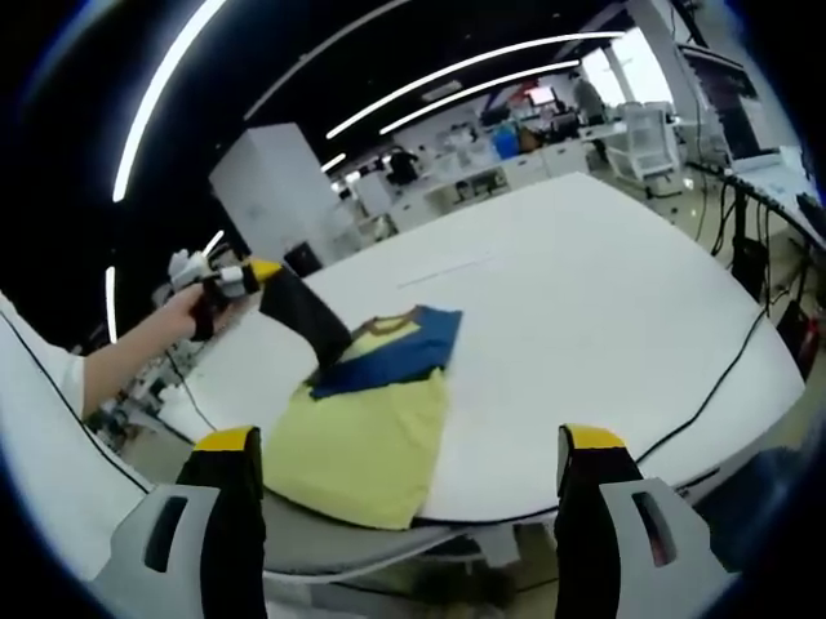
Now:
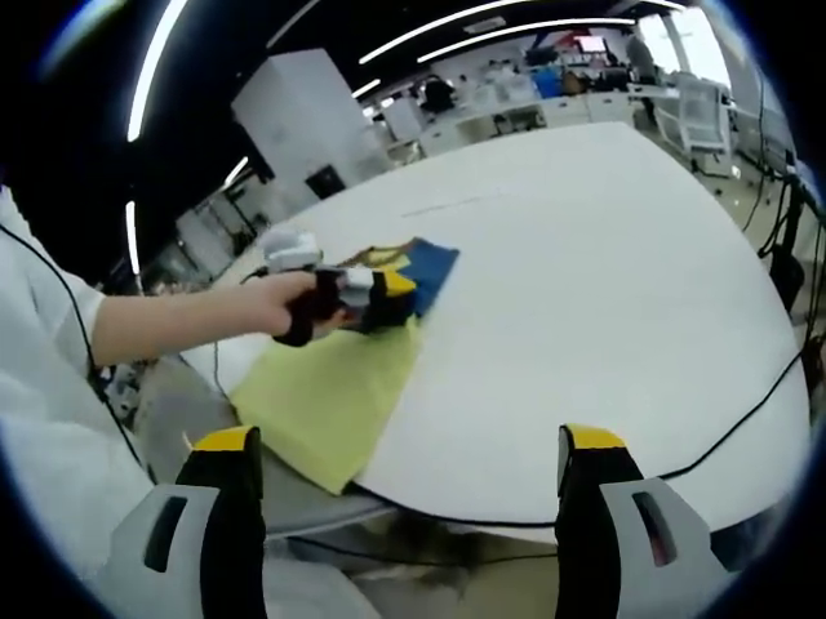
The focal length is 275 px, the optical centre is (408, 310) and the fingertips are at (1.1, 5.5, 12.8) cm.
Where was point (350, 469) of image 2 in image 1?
[409, 507]
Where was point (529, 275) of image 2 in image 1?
[528, 321]
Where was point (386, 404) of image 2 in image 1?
[430, 445]
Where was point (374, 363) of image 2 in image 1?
[408, 414]
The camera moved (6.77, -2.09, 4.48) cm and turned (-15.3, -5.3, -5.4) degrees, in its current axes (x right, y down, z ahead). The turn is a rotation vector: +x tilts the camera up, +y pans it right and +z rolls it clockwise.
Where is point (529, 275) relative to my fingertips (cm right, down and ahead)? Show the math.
In image 1: (528, 321)
Lens distortion: small
Corrected for the turn = (528, 321) rotated by (15.3, 5.3, 5.4) degrees = (564, 259)
Parallax in x = 564 − 529 = 35 px
Pixels from centre = 564 − 408 = 156 px
Depth = (focal length × move right − pixels from centre × move ahead) ÷ parallax = (275 × 6.77 − 156 × 4.48) ÷ 35 = (1861.75 − 698.88) ÷ 35 = 1162.87 ÷ 35 = 33.2 cm
Right of the camera ≈ 15.8 cm
Down from the camera ≈ -4.5 cm
From the fingertips = (right, down, depth) − fingertips = (15.8, -4.5, 33.2) − (1.1, 5.5, 12.8) = (14.7, -10.0, 20.4) cm
If I closed now, would that point be between the fingertips? no
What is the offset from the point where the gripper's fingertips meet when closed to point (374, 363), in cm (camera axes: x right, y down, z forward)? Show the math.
In image 1: (408, 414)
Lens distortion: small
Corrected for the turn = (408, 414) rotated by (15.3, 5.3, 5.4) degrees = (427, 337)
Parallax in x = 427 − 374 = 53 px
Pixels from centre = 427 − 408 = 19 px
Depth = (focal length × move right − pixels from centre × move ahead) ÷ parallax = (275 × 6.77 − 19 × 4.48) ÷ 53 = (1861.75 − 85.12) ÷ 53 = 1776.63 ÷ 53 = 33.5 cm
Right of the camera ≈ -4.1 cm
Down from the camera ≈ 6.6 cm
From the fingertips = (right, down, depth) − fingertips = (-4.1, 6.6, 33.5) − (1.1, 5.5, 12.8) = (-5.2, 1.1, 20.7) cm
If I closed now, would that point be between the fingertips? no
